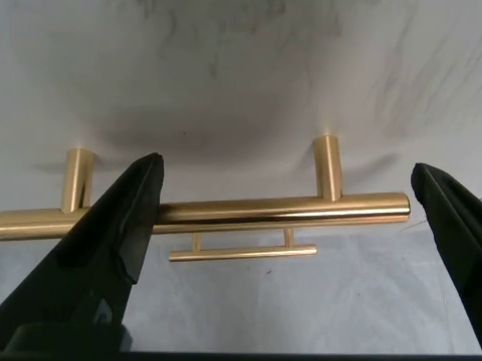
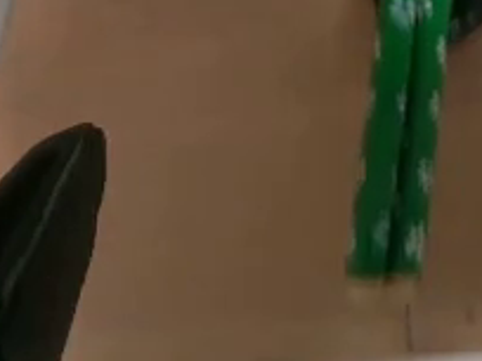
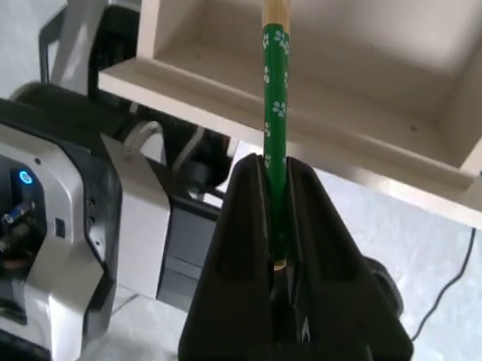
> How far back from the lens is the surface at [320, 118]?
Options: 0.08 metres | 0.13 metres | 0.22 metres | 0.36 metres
0.36 metres
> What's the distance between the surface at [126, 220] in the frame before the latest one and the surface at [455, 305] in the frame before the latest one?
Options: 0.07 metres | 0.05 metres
0.07 metres
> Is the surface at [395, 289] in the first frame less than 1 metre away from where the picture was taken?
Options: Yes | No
Yes
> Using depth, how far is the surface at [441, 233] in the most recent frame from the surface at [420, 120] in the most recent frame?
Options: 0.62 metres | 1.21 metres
0.62 metres
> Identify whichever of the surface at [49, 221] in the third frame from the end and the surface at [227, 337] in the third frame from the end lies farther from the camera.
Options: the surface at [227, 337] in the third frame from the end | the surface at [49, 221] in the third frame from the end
the surface at [227, 337] in the third frame from the end
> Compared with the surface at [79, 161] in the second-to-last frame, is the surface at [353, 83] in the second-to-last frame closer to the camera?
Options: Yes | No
No
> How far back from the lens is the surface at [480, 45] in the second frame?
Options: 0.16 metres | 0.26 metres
0.16 metres
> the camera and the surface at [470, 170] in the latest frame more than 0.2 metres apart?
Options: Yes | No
Yes
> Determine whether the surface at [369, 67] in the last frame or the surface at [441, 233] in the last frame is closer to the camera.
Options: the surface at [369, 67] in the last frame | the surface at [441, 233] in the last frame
the surface at [369, 67] in the last frame
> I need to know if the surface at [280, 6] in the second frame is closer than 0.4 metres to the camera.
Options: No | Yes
Yes
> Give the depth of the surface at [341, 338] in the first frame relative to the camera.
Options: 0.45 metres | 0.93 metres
0.45 metres
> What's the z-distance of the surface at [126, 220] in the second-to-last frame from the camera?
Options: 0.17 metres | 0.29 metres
0.17 metres
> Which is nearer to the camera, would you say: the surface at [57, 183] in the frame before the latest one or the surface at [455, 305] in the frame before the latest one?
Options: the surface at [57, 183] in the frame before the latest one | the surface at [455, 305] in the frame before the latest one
the surface at [57, 183] in the frame before the latest one
